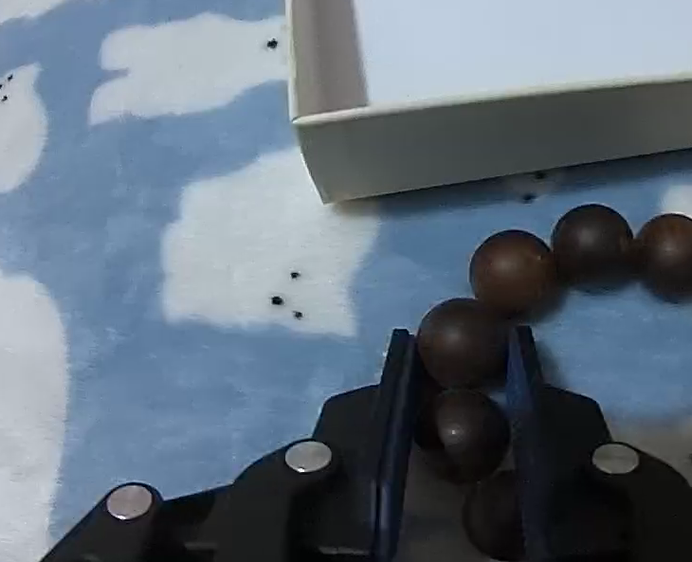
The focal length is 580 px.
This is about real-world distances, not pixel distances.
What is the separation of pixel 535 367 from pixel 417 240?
0.158 feet

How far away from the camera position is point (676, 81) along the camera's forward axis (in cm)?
10.5

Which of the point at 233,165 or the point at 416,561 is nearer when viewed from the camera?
the point at 416,561

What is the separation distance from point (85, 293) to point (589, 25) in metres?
0.166

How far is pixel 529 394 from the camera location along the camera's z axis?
0.094 metres

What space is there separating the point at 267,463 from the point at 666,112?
11.1cm

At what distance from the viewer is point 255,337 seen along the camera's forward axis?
0.446 feet

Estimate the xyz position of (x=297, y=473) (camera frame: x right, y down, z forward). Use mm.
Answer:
(-8, 27, 79)

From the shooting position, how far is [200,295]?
142 millimetres

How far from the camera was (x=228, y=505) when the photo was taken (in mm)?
74

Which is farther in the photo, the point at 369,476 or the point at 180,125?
the point at 180,125

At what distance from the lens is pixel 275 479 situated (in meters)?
0.078

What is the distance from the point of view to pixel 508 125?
0.117 m

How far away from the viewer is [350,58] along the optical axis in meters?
0.161

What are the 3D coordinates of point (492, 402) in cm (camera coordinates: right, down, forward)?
(2.8, 2.4, 10.9)

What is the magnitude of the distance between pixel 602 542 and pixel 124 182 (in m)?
0.146

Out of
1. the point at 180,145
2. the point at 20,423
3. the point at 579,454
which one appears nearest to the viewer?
the point at 579,454

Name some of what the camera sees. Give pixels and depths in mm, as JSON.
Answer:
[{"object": "shallow white box", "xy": [650, 117], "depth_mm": 118}]
